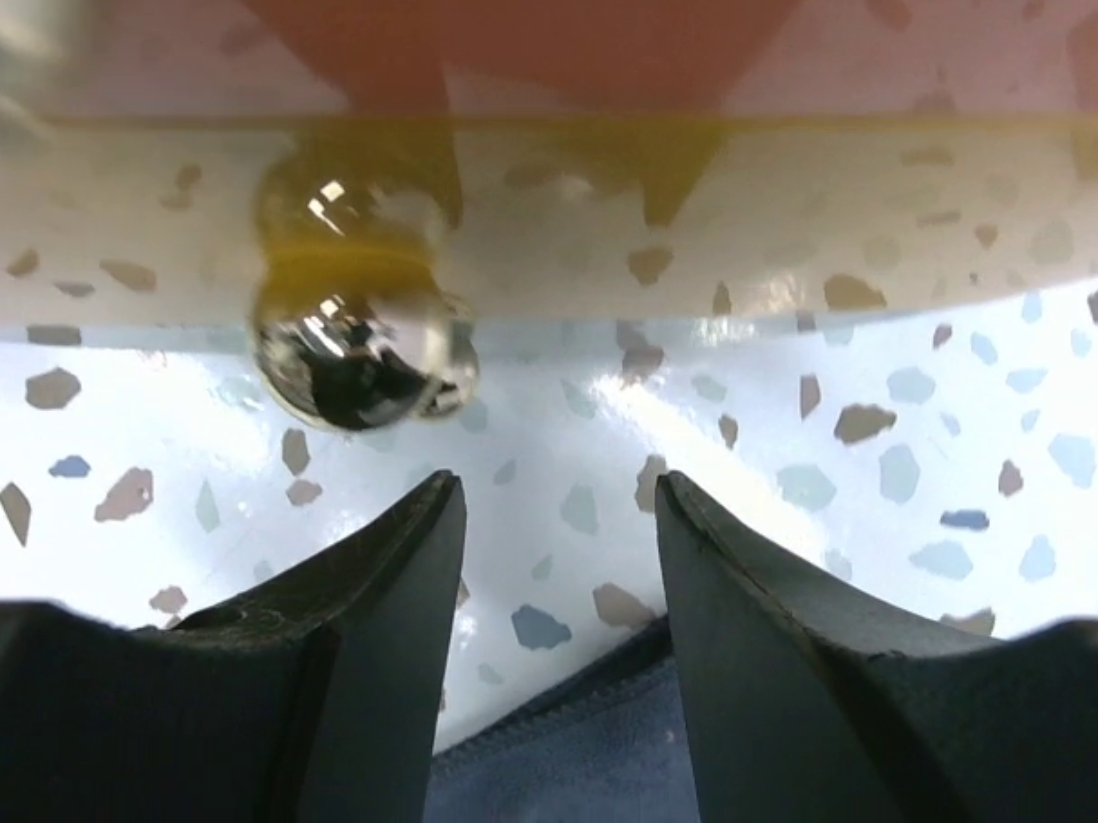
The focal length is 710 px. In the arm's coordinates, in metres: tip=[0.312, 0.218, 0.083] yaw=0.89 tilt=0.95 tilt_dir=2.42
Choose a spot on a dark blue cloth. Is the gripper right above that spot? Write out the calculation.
Dark blue cloth: at (596, 751)
Where the gripper would land: (548, 475)
Offset right in the image ≈ 0.013 m
Offset up in the image ≈ -0.080 m
Image right, in the arm's axes = (cos(yaw), sin(yaw)) = (cos(0.89), sin(0.89)) = (0.629, 0.777)
Image up, in the arm's axes = (-sin(yaw), cos(yaw)) = (-0.777, 0.629)
Move = offset right × image right + offset up × image up = 0.013 × (0.629, 0.777) + (-0.080) × (-0.777, 0.629) = (0.070, -0.040) m
Goal = tip + move = (0.312, 0.218) + (0.070, -0.040) = (0.382, 0.178) m
Length of the move = √(0.070² + (-0.040)²) = 0.081 m
Lined up (within 0.02 m)? 0.081 ≥ 0.02, so no
